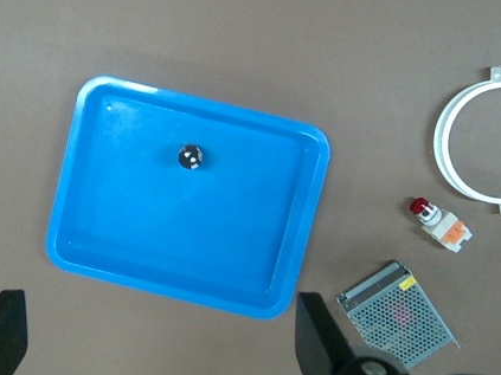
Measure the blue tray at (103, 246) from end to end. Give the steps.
Physical span ≈ 33.3 cm
Edges: (62, 167), (310, 228)
Apparent span = √((310 − 62)² + (228 − 167)²) = 255 px
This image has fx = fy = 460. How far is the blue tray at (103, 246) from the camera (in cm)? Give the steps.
Distance from the camera = focal length × physical span / apparent span = 460 × 33.3 / 255 = 60.1 cm
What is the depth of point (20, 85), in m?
0.616
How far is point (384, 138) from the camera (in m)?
0.615
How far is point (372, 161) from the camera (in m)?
0.617
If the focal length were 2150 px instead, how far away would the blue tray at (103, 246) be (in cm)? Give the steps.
Distance from the camera = focal length × physical span / apparent span = 2150 × 33.3 / 255 = 280.8 cm
